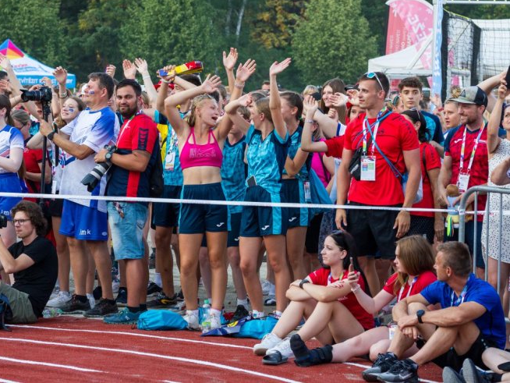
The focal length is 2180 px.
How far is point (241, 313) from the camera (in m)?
19.122
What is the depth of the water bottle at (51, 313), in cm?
1992.8
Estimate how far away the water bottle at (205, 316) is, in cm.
1791.7
